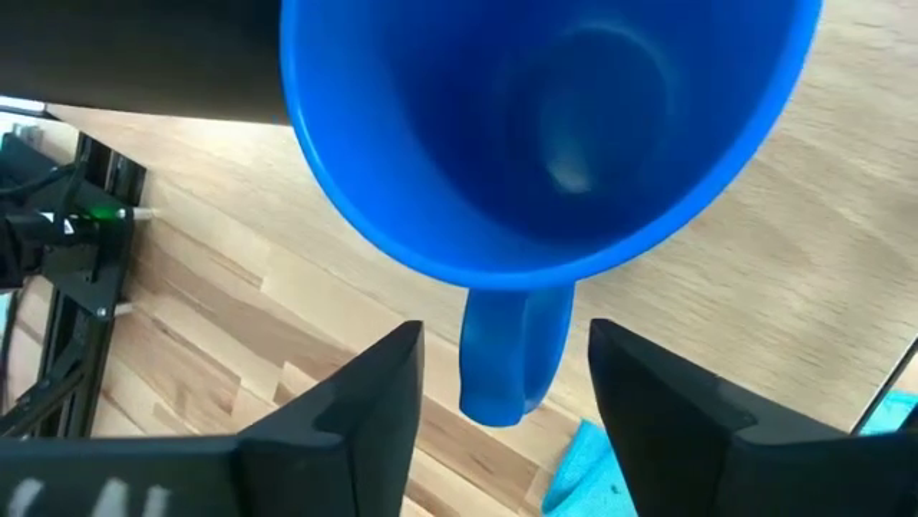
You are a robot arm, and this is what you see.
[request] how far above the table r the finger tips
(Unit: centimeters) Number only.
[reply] 5.9
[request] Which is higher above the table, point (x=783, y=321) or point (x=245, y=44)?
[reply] point (x=245, y=44)
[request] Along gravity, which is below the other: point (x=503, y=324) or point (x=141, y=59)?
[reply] point (x=503, y=324)
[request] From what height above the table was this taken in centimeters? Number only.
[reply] 16.2
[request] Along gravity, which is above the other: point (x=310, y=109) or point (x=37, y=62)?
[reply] point (x=37, y=62)
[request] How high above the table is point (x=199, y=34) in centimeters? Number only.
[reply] 9.2
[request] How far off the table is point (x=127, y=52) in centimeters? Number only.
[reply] 10.4
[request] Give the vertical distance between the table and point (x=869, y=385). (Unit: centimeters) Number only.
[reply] 0.0
